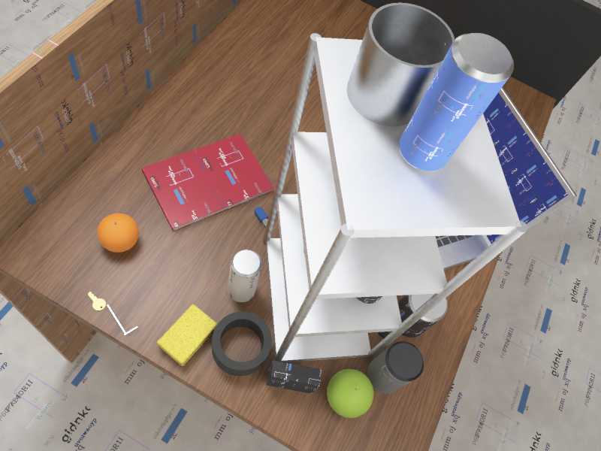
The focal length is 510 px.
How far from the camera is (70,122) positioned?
1.001 meters

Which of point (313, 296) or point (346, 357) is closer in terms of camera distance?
point (313, 296)

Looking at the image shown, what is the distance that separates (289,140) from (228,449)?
123.7 cm

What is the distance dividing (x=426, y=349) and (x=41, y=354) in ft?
4.230

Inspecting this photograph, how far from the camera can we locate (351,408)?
2.791 feet

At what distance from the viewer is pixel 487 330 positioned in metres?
1.966

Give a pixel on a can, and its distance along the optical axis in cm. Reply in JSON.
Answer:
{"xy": [244, 275], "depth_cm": 85.5}

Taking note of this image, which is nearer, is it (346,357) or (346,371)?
(346,371)

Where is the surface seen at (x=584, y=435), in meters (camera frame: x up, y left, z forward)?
(-0.755, -1.019, 1.836)

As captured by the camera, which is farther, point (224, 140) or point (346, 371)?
point (224, 140)

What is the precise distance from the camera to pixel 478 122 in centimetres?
55.7

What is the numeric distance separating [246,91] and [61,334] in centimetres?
88.3

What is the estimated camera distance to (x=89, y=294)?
0.927 meters

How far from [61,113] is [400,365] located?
30.10 inches

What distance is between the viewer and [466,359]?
1.897 metres

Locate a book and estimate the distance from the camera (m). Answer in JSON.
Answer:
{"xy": [206, 181], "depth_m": 1.065}

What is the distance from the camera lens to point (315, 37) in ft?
1.890

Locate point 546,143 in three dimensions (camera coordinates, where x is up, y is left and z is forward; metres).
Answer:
(0.396, -1.195, 2.482)

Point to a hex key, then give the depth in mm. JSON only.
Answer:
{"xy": [119, 323], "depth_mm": 910}

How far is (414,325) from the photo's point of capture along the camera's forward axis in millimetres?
931
